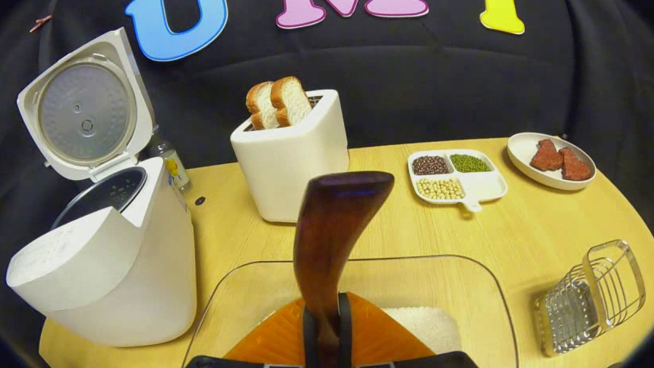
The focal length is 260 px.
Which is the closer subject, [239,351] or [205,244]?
[239,351]

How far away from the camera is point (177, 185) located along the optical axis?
52.7cm

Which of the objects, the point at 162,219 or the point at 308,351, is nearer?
the point at 308,351

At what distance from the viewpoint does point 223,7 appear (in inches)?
16.99

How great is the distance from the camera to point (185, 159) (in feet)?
2.30

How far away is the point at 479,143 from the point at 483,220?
259mm

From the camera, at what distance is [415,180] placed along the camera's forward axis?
1.320 feet

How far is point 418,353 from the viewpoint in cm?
7.1

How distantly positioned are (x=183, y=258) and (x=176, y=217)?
0.07 m

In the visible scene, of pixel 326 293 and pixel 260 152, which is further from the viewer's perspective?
pixel 260 152

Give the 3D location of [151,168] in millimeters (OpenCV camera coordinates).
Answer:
(-261, -26, 312)

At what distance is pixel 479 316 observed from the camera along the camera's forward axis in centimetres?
19.2

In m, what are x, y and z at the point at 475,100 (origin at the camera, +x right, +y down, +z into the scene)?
(0.398, -0.254, 0.565)

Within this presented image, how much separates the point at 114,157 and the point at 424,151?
58.4cm

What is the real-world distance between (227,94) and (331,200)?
62.7cm

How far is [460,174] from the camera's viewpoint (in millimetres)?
385

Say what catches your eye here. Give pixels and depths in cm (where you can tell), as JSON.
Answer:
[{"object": "cooker", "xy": [106, 251]}, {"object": "spoon", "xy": [332, 243], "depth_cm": 8.5}, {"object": "glass dish", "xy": [491, 306]}, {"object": "holder", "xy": [590, 295]}]

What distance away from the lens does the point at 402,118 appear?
615mm
